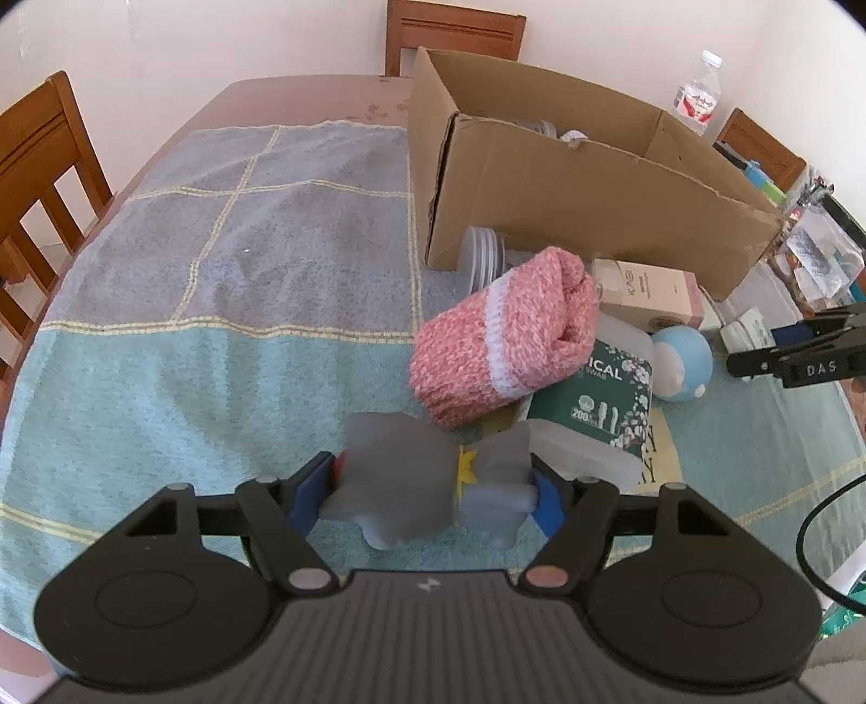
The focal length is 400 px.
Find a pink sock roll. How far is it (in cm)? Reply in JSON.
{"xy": [524, 333], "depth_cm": 13.8}
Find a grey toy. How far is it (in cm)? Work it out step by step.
Location: (398, 487)
Endpoints: (338, 477), (536, 492)
Span in pixels = √((536 − 338)² + (492 − 477)²) = 199 px
Physical span ≈ 6.3 cm
Depth = focal length × physical span / span in pixels = 400 × 6.3 / 199 = 12.7 cm
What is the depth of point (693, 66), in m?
0.872
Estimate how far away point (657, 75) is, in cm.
92.3
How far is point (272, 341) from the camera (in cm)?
20.2
